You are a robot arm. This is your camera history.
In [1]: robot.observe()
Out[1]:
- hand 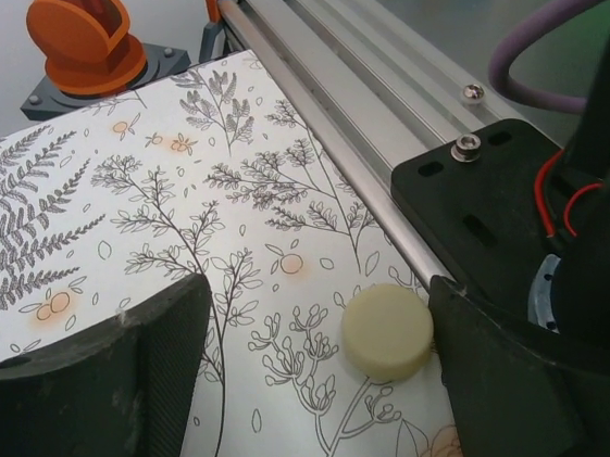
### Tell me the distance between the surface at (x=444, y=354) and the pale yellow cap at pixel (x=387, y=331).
Approximately 1.8 centimetres

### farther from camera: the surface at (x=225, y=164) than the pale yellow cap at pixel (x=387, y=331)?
Yes

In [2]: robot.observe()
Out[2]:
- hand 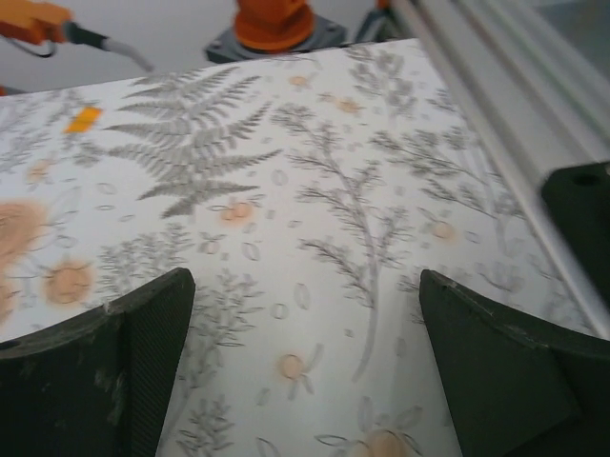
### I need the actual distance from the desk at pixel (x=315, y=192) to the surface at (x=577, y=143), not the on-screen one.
Approximately 14.1 centimetres

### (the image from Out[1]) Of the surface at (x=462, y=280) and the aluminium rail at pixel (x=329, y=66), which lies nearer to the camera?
The surface at (x=462, y=280)

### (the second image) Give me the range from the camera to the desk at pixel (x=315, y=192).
Approximately 18.6 centimetres

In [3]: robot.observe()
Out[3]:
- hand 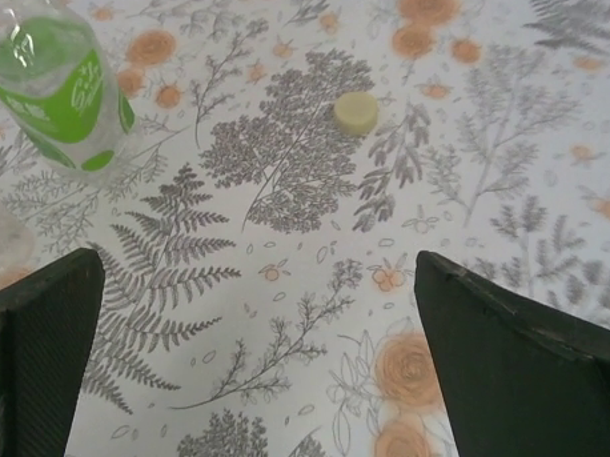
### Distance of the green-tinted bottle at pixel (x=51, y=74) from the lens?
Approximately 25.1 centimetres

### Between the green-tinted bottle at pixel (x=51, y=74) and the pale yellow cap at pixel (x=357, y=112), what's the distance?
Approximately 19.3 centimetres

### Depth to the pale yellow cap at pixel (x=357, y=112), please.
Approximately 35.2 centimetres

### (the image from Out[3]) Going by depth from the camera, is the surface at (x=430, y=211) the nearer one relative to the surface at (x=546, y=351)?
No

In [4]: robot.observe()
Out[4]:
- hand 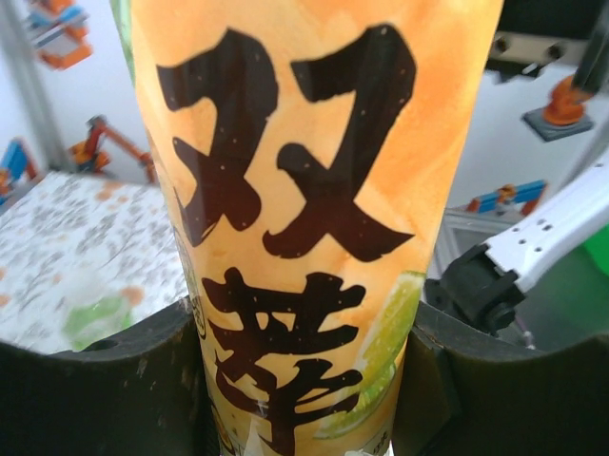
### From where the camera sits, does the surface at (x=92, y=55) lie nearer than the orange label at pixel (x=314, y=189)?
No

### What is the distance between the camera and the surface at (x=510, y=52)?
Approximately 15.7 centimetres

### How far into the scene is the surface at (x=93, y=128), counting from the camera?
Approximately 73.6 centimetres

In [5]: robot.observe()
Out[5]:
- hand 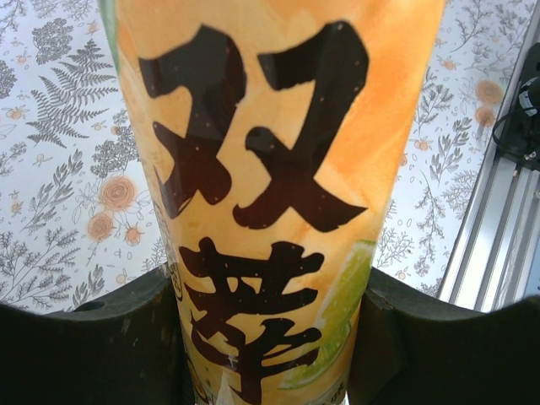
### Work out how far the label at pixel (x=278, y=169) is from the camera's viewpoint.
Approximately 5.8 centimetres

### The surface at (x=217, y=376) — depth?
Approximately 8.9 centimetres

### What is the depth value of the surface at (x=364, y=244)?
Approximately 7.4 centimetres

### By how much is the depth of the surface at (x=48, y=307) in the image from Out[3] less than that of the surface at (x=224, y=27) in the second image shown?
20.2 centimetres

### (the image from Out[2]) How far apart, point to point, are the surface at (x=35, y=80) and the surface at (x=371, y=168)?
Approximately 30.9 centimetres

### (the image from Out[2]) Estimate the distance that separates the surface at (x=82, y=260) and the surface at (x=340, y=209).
Approximately 12.3 centimetres

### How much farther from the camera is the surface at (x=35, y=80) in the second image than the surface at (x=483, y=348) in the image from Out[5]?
27.3 centimetres

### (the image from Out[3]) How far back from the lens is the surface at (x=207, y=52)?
Approximately 39.4 centimetres

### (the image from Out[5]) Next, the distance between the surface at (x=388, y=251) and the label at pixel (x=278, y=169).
Approximately 36.0 centimetres

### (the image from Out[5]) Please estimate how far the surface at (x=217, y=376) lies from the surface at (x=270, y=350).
Approximately 1.9 centimetres

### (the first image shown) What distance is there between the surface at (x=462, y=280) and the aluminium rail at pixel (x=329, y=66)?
Approximately 15.2 centimetres

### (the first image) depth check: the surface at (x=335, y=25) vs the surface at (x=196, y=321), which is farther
The surface at (x=335, y=25)

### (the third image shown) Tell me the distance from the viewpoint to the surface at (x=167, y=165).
Approximately 34.8 centimetres

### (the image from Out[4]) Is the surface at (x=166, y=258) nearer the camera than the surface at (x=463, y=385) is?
No

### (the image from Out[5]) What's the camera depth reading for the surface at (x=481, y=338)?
Approximately 4.6 centimetres

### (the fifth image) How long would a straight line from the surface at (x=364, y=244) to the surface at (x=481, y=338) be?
Approximately 3.1 centimetres

